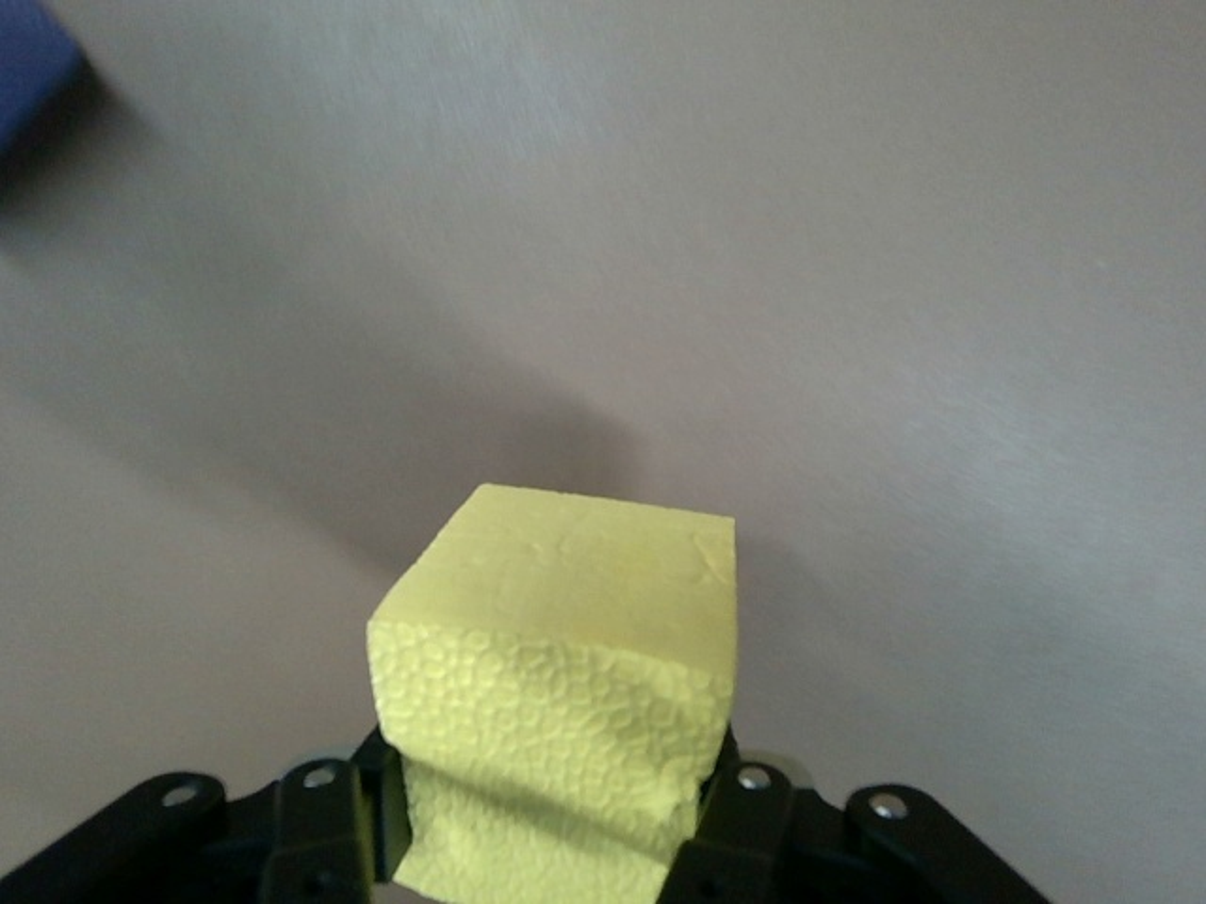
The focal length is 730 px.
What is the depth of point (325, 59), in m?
0.198
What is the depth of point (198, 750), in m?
0.252
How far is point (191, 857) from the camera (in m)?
0.099
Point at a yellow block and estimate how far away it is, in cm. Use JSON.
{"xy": [554, 645], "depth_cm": 11.2}
